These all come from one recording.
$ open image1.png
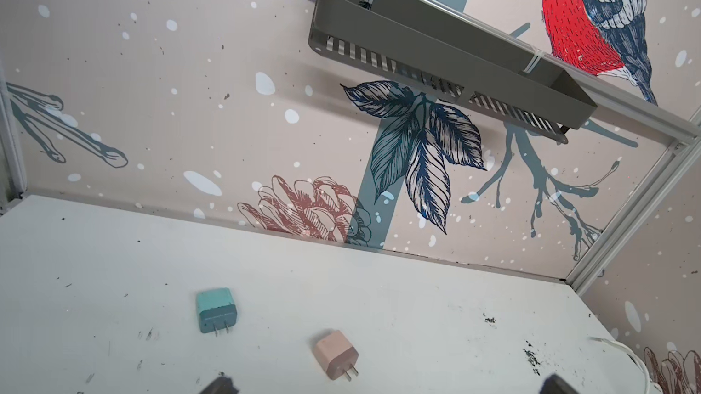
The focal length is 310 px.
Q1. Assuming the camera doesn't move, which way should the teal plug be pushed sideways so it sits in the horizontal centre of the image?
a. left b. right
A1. b

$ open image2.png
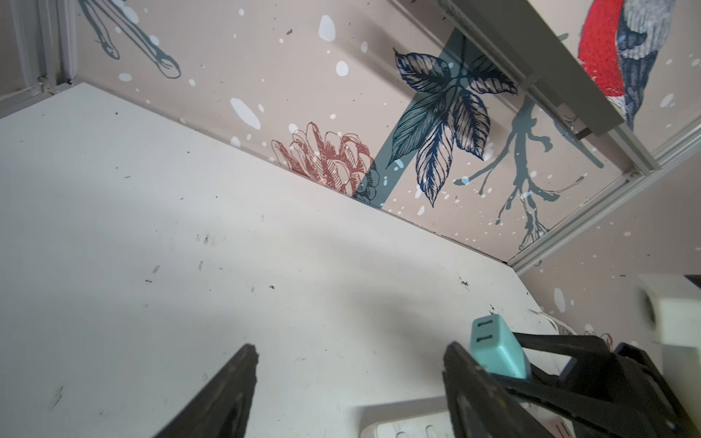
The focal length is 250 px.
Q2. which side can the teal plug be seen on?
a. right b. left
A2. a

